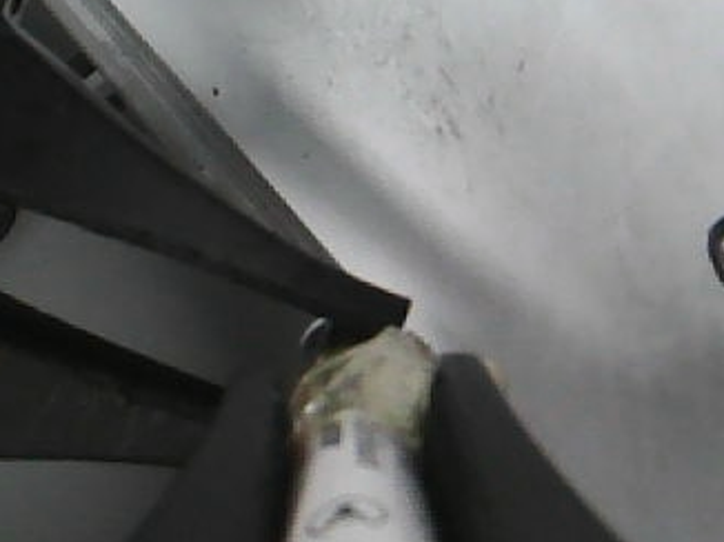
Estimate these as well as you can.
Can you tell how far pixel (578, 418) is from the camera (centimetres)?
24.1 cm.
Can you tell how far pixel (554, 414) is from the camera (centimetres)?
24.5 cm.
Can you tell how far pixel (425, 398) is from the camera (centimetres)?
10.3 cm.
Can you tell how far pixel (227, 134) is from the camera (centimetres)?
30.2 cm.
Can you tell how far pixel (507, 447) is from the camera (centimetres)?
9.4 cm.
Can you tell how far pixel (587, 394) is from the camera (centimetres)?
23.7 cm.
